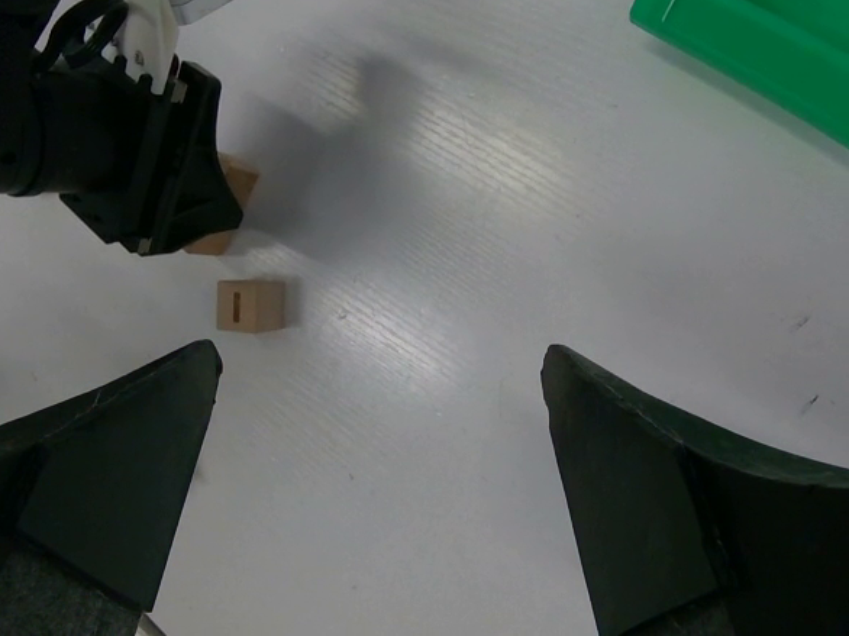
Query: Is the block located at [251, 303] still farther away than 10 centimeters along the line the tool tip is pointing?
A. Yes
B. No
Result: A. Yes
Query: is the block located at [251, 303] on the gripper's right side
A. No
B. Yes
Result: A. No
